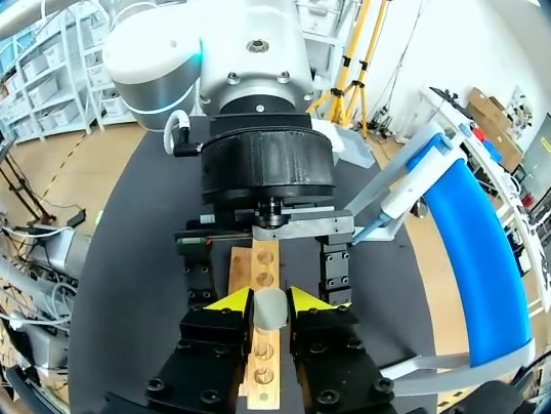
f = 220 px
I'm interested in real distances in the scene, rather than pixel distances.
the spot at pixel <358, 158> to the spot at pixel <207, 322> straight line = 0.534 m
depth of the spot at pixel <207, 322> = 0.088 m
sensor-to-spot at pixel <358, 158> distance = 0.524 m
depth order the spot at pixel <88, 202> vs the spot at pixel <116, 187> - farther = the spot at pixel <88, 202>
